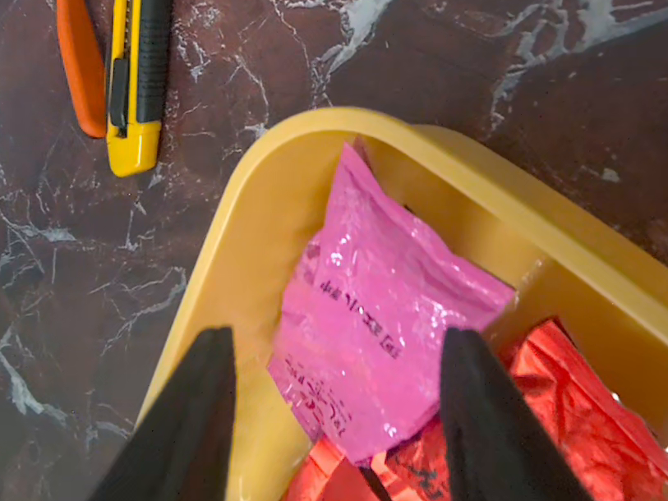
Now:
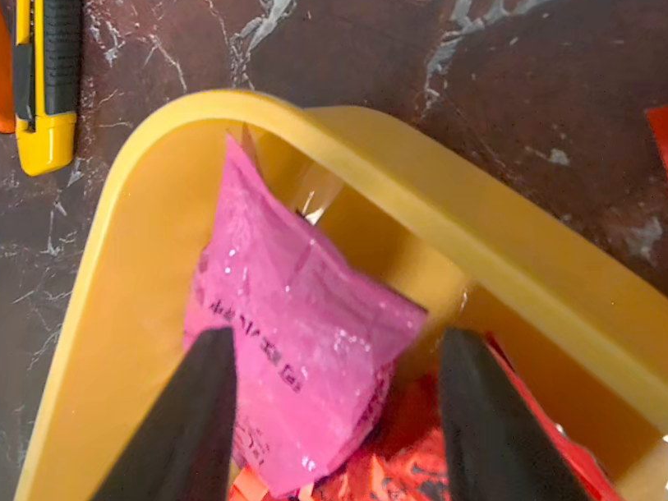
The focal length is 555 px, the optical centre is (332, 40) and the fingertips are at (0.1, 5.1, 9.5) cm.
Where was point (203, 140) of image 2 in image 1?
[316, 148]
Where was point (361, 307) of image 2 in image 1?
[455, 287]
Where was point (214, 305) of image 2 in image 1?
[323, 285]
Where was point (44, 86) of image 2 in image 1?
[137, 97]
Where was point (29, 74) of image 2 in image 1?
[124, 85]
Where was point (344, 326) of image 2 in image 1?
[440, 302]
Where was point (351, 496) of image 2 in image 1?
[425, 459]
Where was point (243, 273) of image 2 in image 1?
[352, 258]
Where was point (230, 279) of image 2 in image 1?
[340, 263]
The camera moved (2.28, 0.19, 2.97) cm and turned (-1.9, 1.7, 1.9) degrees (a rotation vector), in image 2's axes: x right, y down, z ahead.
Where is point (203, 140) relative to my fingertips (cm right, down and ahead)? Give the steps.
In image 1: (316, 148)
Lens distortion: small
Without the rotation = (316, 148) rotated by (1.9, -1.7, -1.9) degrees = (303, 130)
Disparity in x = 303 − 203 = 100 px
Pixels from centre = 303 − 332 = -29 px
Depth = (focal length × move right − pixels from centre × move ahead) / disparity = (555 × 2.28 − (-29) × 2.97) / 100 = (1265.4 − (-86.13)) / 100 = 1351.53 / 100 = 13.5 cm
Right of the camera ≈ -3.2 cm
Down from the camera ≈ 2.3 cm
From the fingertips = (right, down, depth) − fingertips = (-3.2, 2.3, 13.5) − (0.1, 5.1, 9.5) = (-3.3, -2.8, 4.0) cm
If I closed now, would that point be between the fingertips? no
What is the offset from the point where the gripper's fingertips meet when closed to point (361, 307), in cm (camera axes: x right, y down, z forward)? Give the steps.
In image 1: (455, 287)
Lens distortion: small
Without the rotation = (455, 287) rotated by (1.9, -1.7, -1.9) degrees = (444, 260)
Disparity in x = 444 − 361 = 83 px
Pixels from centre = 444 − 332 = 112 px
Depth = (focal length × move right − pixels from centre × move ahead) / disparity = (555 × 2.28 − 112 × 2.97) / 83 = (1265.4 − 332.64) / 83 = 932.76 / 83 = 11.2 cm
Right of the camera ≈ 0.6 cm
Down from the camera ≈ 5.1 cm
From the fingertips = (right, down, depth) − fingertips = (0.6, 5.1, 11.2) − (0.1, 5.1, 9.5) = (0.5, 0.0, 1.7) cm
If I closed now, would that point be between the fingertips? no
